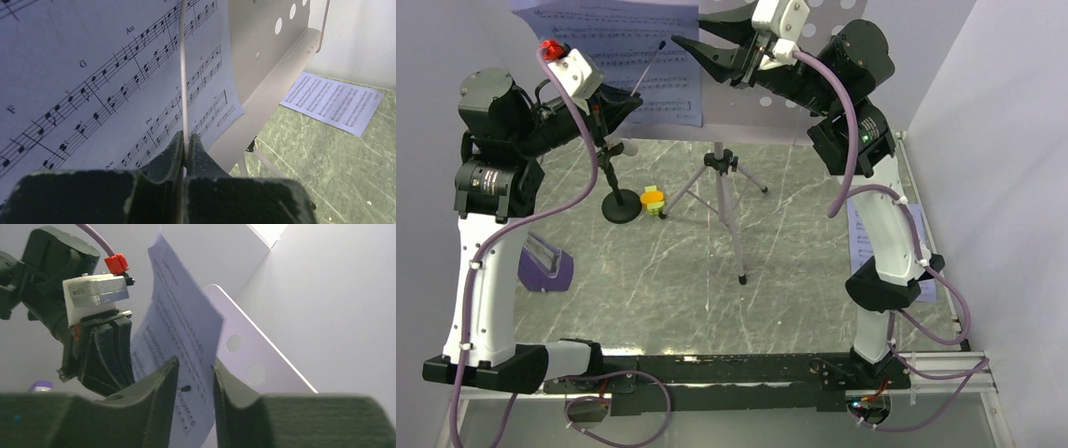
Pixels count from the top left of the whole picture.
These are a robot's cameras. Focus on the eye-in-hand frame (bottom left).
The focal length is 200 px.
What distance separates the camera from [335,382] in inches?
19.42

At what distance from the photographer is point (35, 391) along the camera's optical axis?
52.8 cm

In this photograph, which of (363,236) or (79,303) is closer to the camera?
(79,303)

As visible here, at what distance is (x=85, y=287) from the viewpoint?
0.617ft

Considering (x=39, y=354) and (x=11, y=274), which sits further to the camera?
(x=39, y=354)

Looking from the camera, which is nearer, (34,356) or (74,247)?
(74,247)

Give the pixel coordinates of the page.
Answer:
(182, 317)

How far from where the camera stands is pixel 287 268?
71.5cm

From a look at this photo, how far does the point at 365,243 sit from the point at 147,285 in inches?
25.15

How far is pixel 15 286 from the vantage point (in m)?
0.239

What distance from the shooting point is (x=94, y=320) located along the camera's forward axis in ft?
0.739

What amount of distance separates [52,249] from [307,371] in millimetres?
595

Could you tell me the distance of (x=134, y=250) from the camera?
600 millimetres

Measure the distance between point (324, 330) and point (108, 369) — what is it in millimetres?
549

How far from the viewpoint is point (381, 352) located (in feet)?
1.459

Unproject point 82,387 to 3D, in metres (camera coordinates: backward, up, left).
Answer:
(-0.783, -0.204, 0.465)

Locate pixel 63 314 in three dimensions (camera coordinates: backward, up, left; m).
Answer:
(-0.245, 0.025, 0.169)
